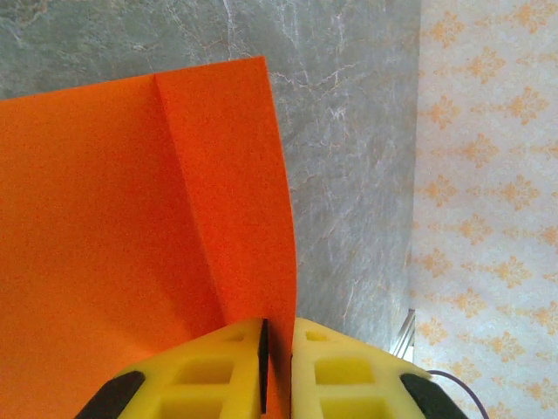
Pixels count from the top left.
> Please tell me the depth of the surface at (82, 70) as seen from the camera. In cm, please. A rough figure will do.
11cm or so.
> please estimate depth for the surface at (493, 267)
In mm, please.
Around 609mm.
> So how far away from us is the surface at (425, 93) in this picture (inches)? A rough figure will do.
About 24in from the camera.
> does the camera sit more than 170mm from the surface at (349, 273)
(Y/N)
Y.
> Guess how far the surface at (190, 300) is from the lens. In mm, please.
137mm from the camera.
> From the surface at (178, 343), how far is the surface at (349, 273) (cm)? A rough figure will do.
Around 23cm.
